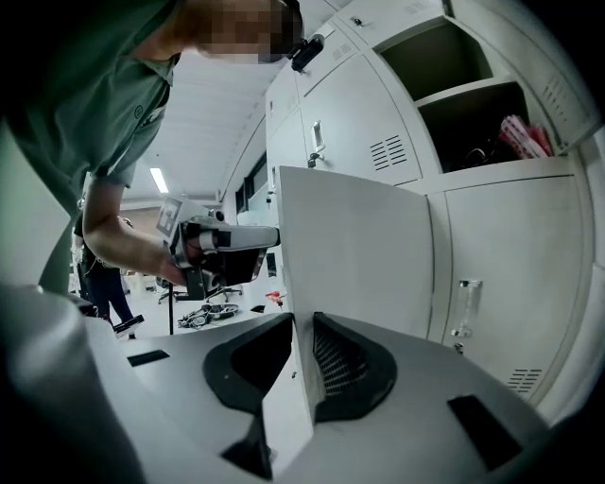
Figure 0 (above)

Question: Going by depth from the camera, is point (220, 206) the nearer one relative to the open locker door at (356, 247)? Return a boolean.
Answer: false

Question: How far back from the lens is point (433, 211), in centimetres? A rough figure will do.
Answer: 19cm

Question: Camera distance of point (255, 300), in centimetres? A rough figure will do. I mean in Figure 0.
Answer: 166cm

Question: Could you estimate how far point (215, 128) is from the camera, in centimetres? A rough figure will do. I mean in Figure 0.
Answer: 177cm

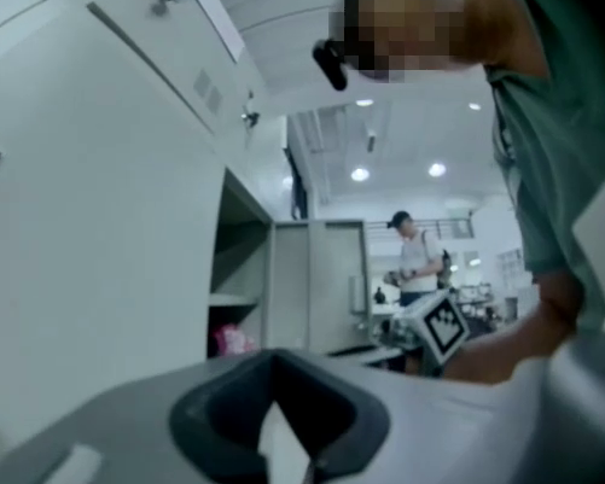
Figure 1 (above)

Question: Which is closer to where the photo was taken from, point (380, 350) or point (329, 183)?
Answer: point (380, 350)

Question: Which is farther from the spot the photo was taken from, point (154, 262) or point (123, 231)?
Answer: point (154, 262)

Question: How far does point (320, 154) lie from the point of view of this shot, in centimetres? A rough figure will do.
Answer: 485cm

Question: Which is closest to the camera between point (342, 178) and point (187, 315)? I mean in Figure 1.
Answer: point (187, 315)

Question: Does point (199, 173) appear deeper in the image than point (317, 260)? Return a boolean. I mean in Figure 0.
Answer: true

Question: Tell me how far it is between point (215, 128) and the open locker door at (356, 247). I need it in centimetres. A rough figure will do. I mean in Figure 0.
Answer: 292cm

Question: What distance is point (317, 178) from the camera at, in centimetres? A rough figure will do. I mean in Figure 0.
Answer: 12cm

